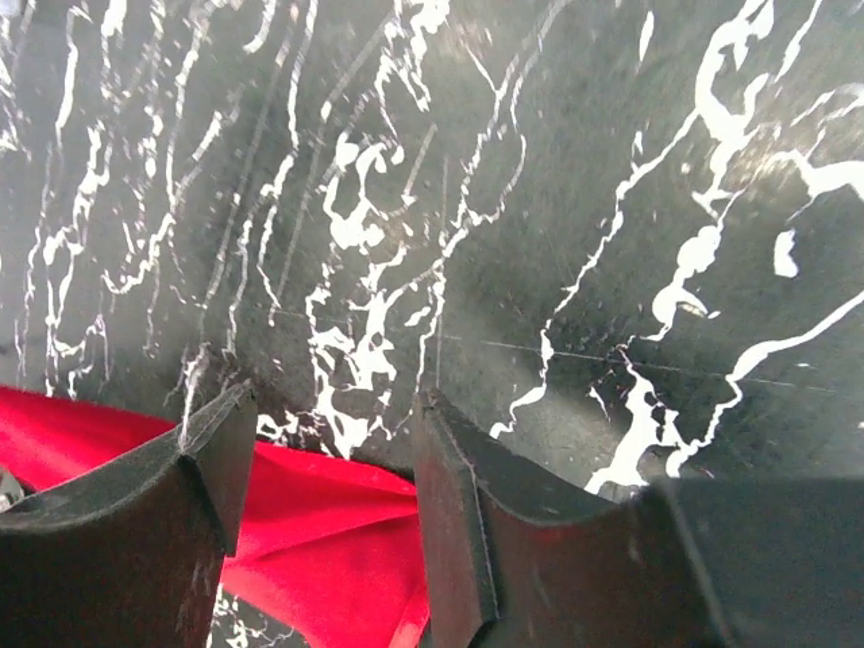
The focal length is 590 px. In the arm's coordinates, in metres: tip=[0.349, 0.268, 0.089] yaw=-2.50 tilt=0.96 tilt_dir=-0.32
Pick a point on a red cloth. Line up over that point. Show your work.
Red cloth: at (327, 533)
Spot straight below the gripper: (468, 356)
Error right in the image ≈ -0.049 m
Error up in the image ≈ -0.073 m
Image right, in the arm's axes = (cos(yaw), sin(yaw)) = (cos(-2.50), sin(-2.50)) = (-0.801, -0.598)
Image up, in the arm's axes = (-sin(yaw), cos(yaw)) = (0.598, -0.801)
Move = error right × image right + error up × image up = -0.049 × (-0.801, -0.598) + (-0.073) × (0.598, -0.801) = (-0.004, 0.088) m
Target = tip + move = (0.349, 0.268) + (-0.004, 0.088) = (0.345, 0.356) m
Distance to move = √((-0.004)² + 0.088²) = 0.088 m
Lined up before the move (within 0.02 m)? 0.088 ≥ 0.02, so no
